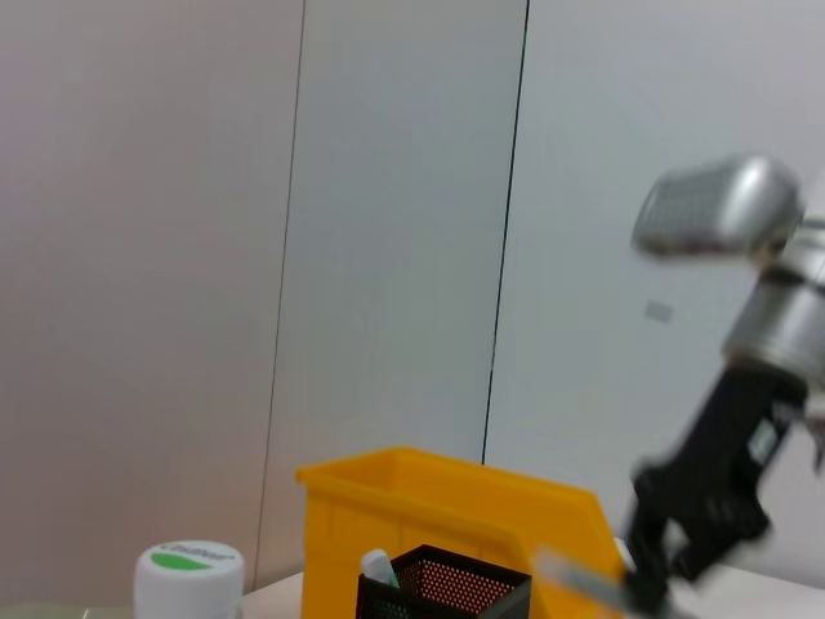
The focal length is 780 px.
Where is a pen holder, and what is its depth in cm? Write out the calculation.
Position in the image: (445, 586)
Opposite edges: (359, 582), (530, 582)
Size in pixels = 530 - 359 = 171 px
True size ~ 9.5 cm
Depth = focal length * true size / size in pixels = 780 * 9.5 / 171 = 43.3 cm
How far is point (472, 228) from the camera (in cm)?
91.7
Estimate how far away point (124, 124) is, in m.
0.514
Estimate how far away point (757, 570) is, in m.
0.828
